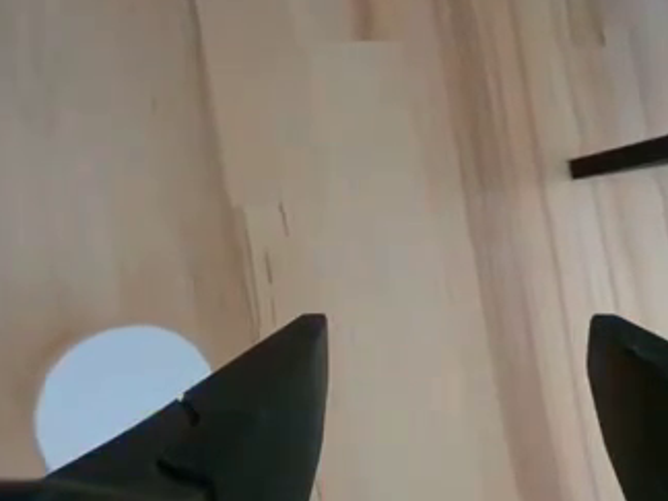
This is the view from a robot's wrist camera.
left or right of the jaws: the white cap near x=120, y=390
left
